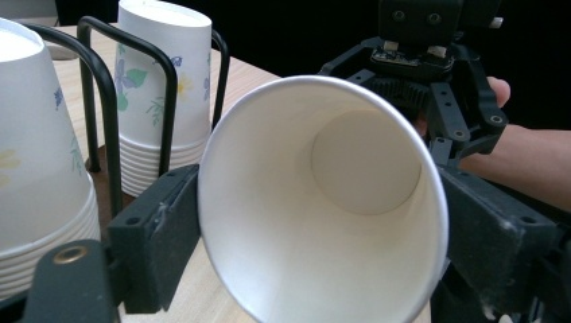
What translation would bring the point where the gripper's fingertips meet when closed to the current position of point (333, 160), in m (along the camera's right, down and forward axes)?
(0.012, -0.008, 0.019)

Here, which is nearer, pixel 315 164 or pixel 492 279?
pixel 492 279

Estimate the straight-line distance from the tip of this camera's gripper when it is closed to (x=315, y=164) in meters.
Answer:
0.02

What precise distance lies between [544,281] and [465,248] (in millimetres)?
16

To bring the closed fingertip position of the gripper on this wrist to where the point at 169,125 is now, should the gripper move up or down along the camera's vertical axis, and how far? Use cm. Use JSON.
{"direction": "up", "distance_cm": 2.9}

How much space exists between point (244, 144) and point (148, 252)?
0.05m

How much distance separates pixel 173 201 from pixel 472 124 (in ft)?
0.49

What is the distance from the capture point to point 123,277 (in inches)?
2.45

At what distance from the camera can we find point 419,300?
7.0 centimetres

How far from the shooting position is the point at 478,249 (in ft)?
0.21

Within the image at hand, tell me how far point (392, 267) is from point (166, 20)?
16.6cm

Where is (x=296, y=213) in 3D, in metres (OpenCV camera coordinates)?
(0.005, 0.022, 0.123)

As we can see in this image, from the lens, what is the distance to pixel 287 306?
3.66 inches

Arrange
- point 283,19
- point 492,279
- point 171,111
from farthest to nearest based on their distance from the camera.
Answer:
point 283,19
point 171,111
point 492,279

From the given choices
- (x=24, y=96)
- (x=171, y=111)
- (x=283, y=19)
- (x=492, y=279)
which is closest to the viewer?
(x=492, y=279)

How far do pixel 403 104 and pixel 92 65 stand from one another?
17.0cm

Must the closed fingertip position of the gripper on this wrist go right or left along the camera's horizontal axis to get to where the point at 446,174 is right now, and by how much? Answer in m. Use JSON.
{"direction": "right", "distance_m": 0.033}

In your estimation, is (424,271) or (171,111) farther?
(171,111)

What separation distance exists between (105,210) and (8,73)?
13.2 centimetres

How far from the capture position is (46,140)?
0.12 m

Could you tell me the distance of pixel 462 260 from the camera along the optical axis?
0.07 meters

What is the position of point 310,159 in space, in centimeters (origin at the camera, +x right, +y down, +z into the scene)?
(1.1, -0.1, 13.4)

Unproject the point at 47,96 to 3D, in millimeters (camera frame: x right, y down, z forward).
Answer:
(-93, -26, 113)

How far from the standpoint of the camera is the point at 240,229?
103 mm

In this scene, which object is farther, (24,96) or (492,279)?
(24,96)

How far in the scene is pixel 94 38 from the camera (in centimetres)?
46.7

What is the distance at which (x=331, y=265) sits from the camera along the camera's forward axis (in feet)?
0.35
